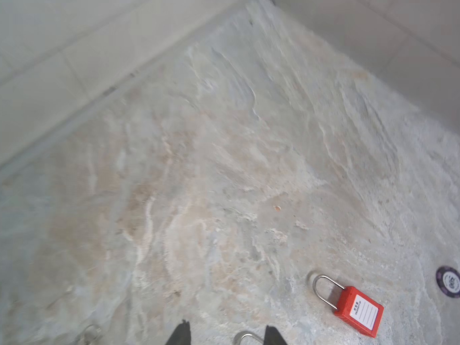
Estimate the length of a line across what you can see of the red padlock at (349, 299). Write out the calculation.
True span ≈ 4.1 cm
Opposite edges: (338, 317), (357, 289)
Apparent span = √((357 − 338)² + (317 − 289)²) = 34 px
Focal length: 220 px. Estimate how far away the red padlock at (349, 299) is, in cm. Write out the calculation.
Distance = focal length × true span / apparent span = 220 × 4.1 / 34 = 26.5 cm
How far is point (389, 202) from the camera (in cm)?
35.4
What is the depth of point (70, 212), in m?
0.302
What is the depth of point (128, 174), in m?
0.327
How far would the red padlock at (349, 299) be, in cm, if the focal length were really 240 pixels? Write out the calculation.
Distance = focal length × true span / apparent span = 240 × 4.1 / 34 = 28.9 cm
